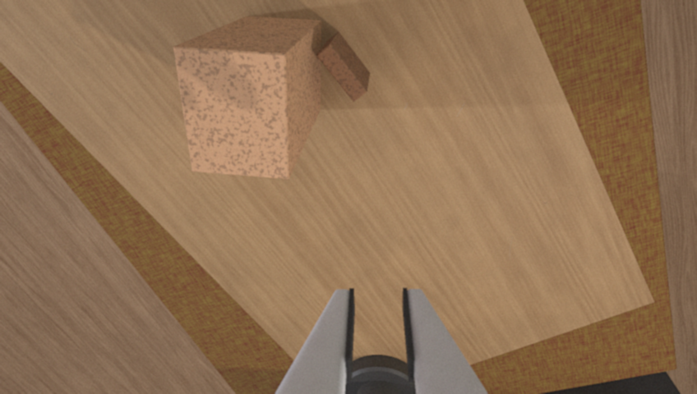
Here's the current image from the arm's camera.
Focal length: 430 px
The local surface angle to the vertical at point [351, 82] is 89°.
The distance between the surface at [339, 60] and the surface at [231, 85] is 8.6 centimetres.
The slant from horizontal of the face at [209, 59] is 0°.
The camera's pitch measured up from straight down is 30°.
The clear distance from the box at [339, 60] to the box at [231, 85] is 0.4 centimetres.
